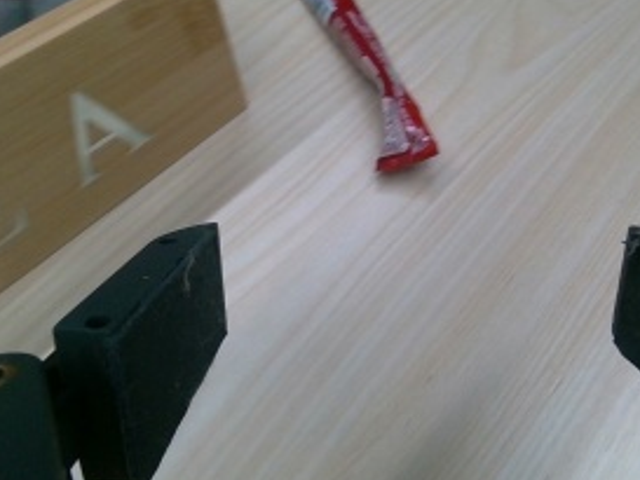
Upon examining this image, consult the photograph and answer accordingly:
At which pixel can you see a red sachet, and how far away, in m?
[371,66], 0.239 m

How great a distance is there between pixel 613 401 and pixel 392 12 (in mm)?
221

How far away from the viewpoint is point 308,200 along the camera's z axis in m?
0.21

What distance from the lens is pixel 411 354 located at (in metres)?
0.18

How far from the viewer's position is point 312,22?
0.909 ft

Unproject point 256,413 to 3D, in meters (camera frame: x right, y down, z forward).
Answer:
(-0.020, 0.057, 0.171)

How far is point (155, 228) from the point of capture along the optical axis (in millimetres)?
215

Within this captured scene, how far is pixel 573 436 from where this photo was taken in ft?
0.51

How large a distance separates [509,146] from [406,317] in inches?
3.75

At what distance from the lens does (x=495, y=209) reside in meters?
0.20

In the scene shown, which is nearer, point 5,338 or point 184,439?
point 184,439

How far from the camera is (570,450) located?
15.4 centimetres

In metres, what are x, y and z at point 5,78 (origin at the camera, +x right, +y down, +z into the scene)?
(-0.093, -0.049, 0.162)

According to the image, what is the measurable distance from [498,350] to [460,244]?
0.144 feet

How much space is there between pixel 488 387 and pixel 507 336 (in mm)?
20

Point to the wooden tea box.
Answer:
[19,167]

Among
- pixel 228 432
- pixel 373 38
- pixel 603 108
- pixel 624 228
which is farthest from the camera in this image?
pixel 373 38

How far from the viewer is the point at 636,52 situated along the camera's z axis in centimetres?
24.3

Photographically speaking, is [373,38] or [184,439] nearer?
[184,439]
